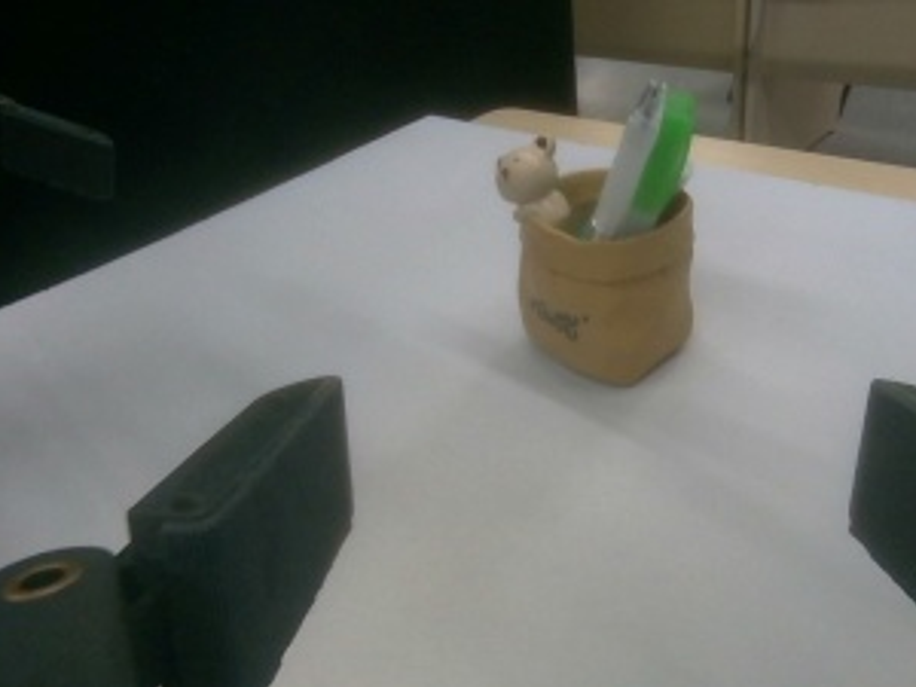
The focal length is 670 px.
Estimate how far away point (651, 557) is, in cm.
23.7
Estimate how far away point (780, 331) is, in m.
0.329
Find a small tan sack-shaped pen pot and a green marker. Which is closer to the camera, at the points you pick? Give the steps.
Small tan sack-shaped pen pot: at (606, 288), depth ≈ 27.8 cm
Green marker: at (670, 151), depth ≈ 24.1 cm
Depths: 24.1 < 27.8
Answer: green marker
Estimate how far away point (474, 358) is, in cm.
34.4
